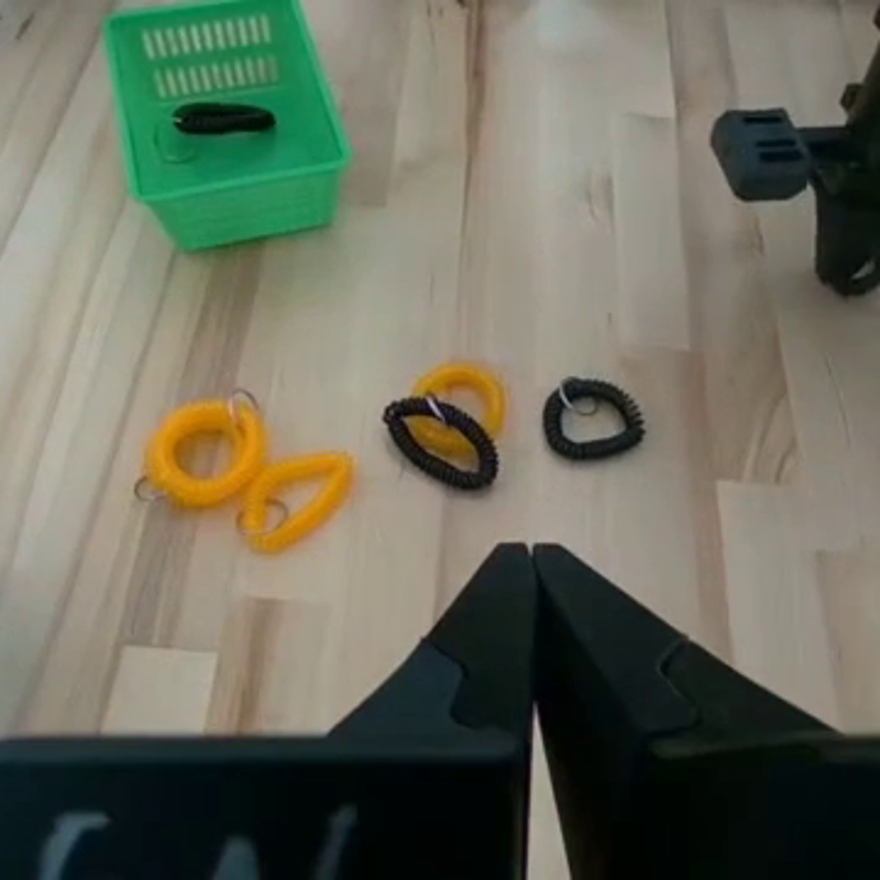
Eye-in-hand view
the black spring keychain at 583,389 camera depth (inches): 16.5
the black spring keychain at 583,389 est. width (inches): 2.1
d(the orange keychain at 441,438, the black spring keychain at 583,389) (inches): 3.2
